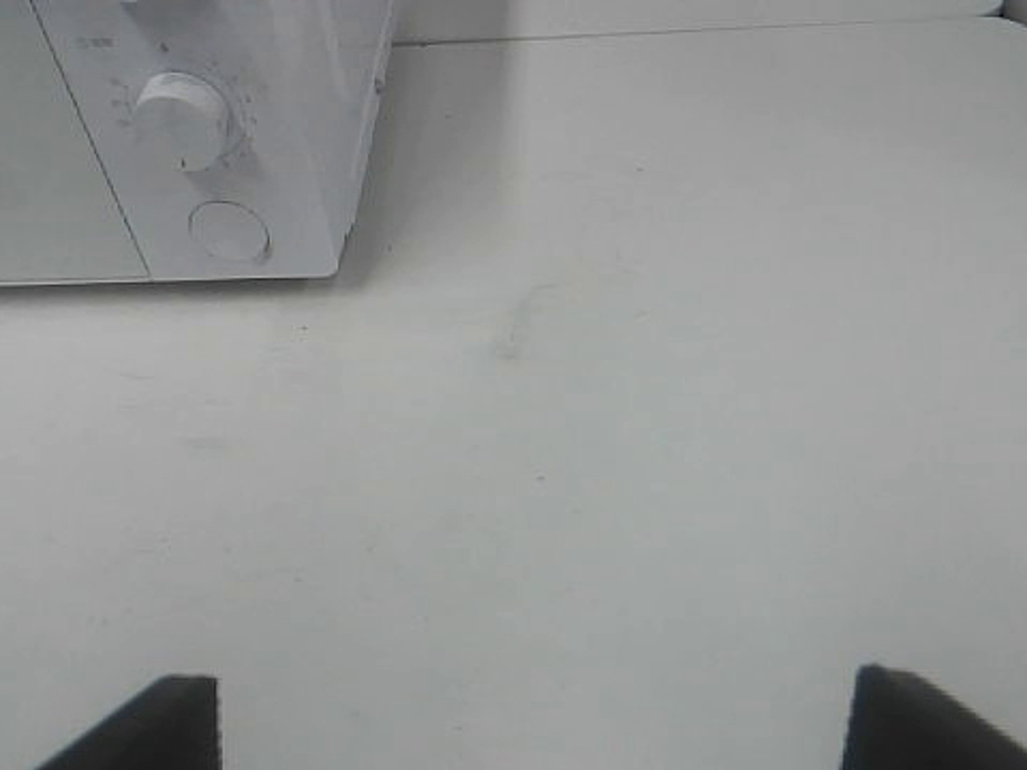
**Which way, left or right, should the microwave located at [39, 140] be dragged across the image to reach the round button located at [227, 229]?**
right

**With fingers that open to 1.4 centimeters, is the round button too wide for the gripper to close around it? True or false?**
true

